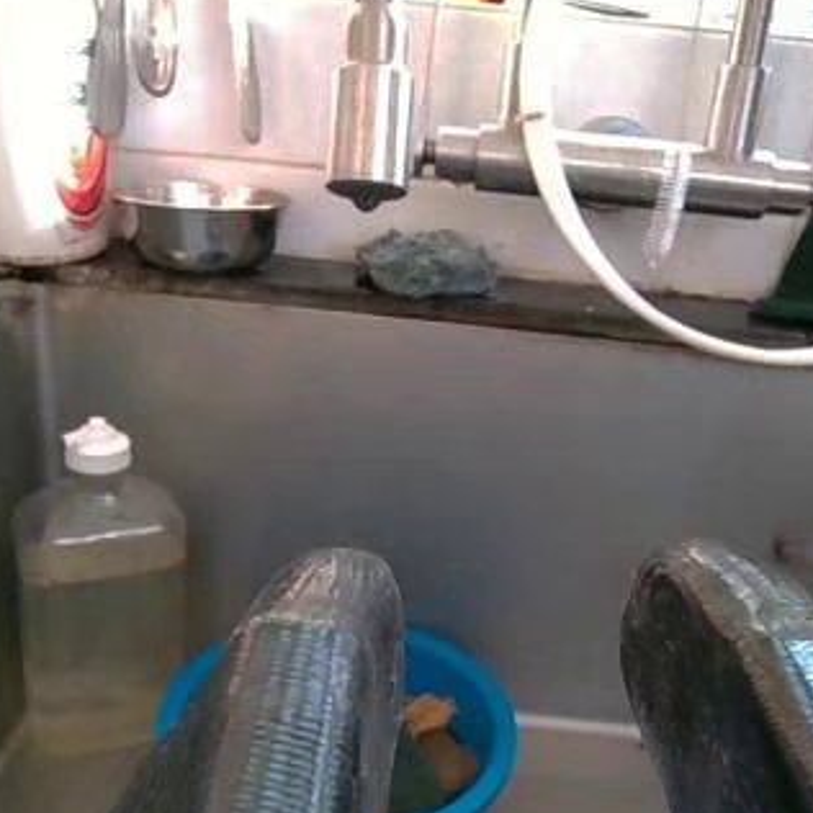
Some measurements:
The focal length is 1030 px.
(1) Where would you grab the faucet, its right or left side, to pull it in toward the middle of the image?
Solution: left
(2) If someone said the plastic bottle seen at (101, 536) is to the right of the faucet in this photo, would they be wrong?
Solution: yes
